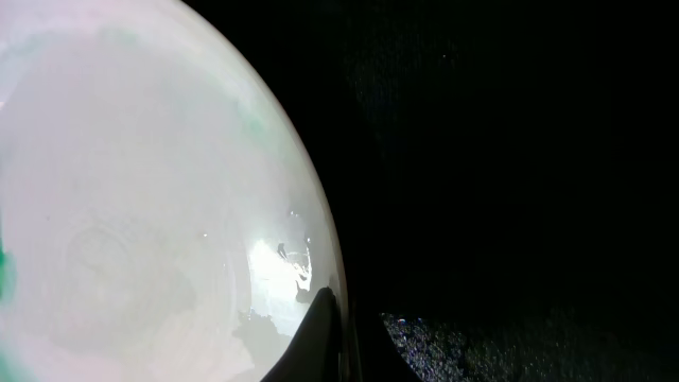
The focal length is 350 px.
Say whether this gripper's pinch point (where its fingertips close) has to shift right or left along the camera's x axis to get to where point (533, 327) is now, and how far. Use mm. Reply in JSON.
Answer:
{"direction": "right", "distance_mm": 50}

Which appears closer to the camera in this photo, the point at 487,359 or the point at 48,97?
the point at 487,359

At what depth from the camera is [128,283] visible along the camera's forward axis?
114 mm

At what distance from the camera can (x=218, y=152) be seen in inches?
3.92

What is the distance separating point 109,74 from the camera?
0.105 meters

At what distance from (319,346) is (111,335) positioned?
96 millimetres

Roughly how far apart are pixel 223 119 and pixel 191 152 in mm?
15

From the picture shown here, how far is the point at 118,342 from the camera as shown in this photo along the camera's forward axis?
118 millimetres

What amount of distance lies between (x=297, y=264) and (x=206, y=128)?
47 mm

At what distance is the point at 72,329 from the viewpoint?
123 mm

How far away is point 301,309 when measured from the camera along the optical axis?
0.098 meters

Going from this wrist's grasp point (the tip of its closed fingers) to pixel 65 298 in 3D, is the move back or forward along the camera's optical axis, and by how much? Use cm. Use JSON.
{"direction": "forward", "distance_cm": 2.7}

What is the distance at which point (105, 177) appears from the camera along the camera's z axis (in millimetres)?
111

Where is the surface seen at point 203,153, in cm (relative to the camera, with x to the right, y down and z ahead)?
(-3.9, -1.1, 10.1)

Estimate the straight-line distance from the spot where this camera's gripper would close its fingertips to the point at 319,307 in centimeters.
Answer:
1.8

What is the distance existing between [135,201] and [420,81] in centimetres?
9.3

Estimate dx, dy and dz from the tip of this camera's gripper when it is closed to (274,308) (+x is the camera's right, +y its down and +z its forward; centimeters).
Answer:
(-1.8, 0.0, 0.6)

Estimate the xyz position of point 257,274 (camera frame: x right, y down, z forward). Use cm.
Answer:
(-2.3, 2.5, 10.1)

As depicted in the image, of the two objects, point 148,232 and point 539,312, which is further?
point 148,232

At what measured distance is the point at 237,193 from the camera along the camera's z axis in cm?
10.0

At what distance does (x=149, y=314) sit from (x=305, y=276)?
0.058 meters

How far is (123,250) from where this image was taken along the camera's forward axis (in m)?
0.113

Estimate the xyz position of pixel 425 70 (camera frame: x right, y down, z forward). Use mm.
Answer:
(22, -30, 86)

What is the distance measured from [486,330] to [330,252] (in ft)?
0.148
